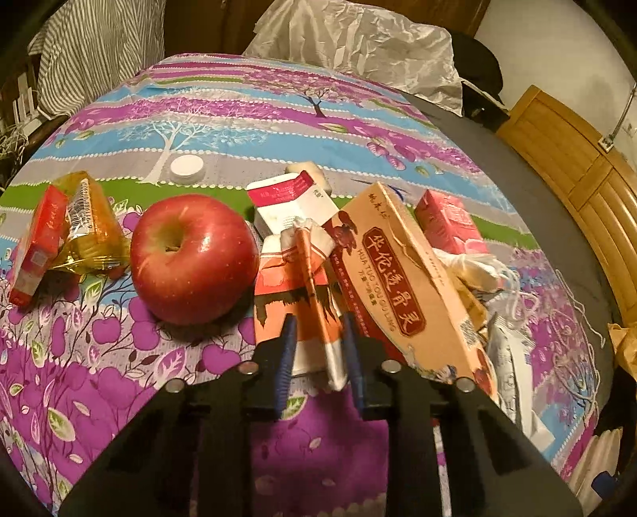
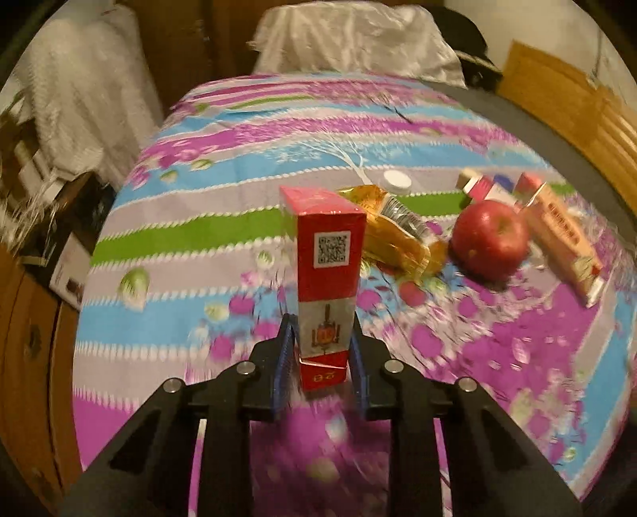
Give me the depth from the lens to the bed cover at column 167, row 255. 19.9 cm
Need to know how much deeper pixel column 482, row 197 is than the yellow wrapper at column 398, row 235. 7.2 cm
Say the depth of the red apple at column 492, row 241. 17.0 cm
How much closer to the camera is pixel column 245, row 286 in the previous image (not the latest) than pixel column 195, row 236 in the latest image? 8.6 cm
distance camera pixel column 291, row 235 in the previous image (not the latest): 15.2 cm
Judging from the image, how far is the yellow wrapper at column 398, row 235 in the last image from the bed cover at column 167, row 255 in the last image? 20.4 cm
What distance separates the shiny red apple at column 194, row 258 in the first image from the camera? 10.3 cm
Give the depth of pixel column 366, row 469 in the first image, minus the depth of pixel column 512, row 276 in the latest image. -10.1 cm
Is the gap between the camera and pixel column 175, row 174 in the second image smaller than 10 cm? no
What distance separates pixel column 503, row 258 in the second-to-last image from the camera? 27.8 cm
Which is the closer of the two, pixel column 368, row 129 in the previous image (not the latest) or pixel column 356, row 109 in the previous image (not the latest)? pixel column 368, row 129 in the previous image (not the latest)
